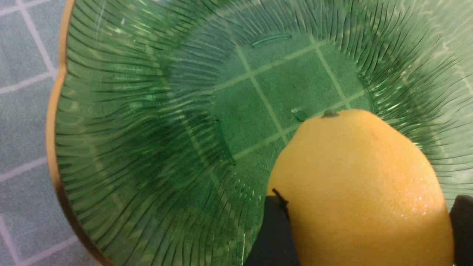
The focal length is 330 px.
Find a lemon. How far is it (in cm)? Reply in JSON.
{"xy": [362, 184], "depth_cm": 10.1}
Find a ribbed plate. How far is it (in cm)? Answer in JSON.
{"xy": [147, 129], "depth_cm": 16.7}
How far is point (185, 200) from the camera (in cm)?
17.0
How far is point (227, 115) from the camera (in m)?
0.191
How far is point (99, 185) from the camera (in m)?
0.137
